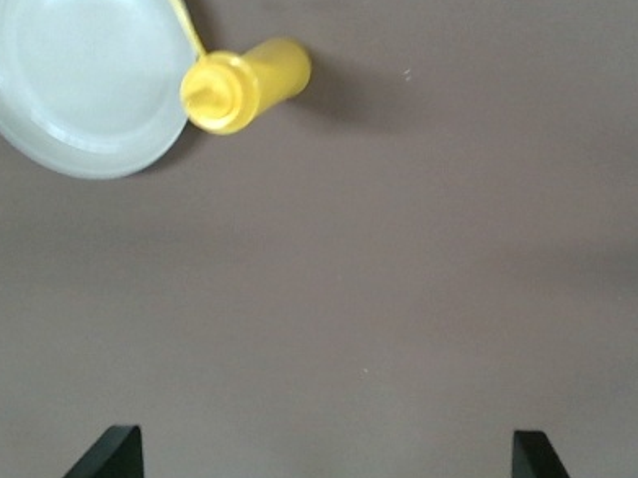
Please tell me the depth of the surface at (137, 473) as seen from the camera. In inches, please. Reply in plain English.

The surface at (137, 473) appears at a camera distance of 6.1 in.

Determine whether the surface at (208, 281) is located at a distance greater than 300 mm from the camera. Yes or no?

Yes.

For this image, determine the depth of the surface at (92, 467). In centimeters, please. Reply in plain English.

The surface at (92, 467) sits 13.4 cm from the camera.

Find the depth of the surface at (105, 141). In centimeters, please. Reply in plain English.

From the lens, the surface at (105, 141) is about 54.5 cm away.

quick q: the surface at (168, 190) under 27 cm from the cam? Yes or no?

No.

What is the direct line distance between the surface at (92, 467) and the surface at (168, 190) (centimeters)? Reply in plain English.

Going straight from the surface at (92, 467) to the surface at (168, 190) covers 44.4 cm.

